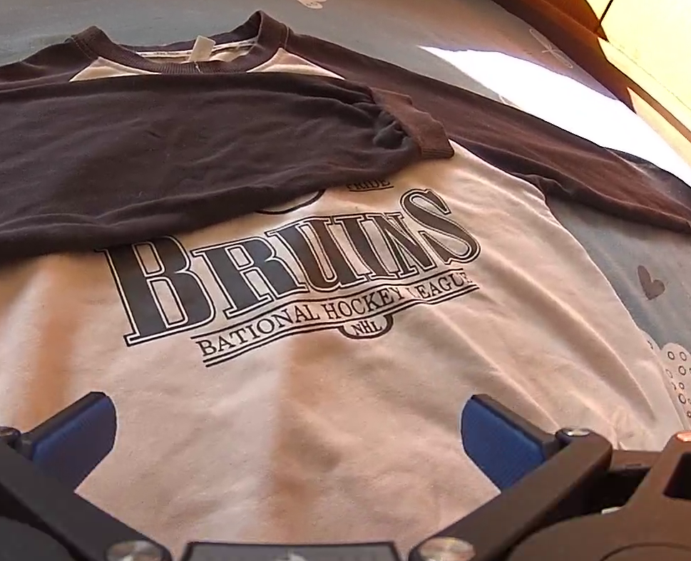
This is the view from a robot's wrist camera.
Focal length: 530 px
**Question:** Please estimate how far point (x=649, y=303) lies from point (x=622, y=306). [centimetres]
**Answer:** About 5.8 cm.

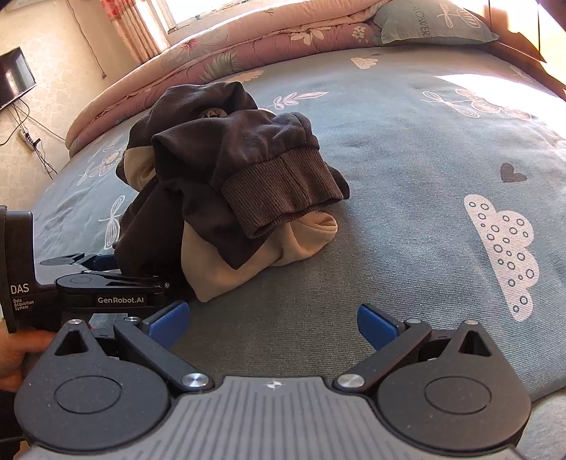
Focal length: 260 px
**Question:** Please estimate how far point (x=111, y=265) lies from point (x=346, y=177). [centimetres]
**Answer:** About 27.7 cm.

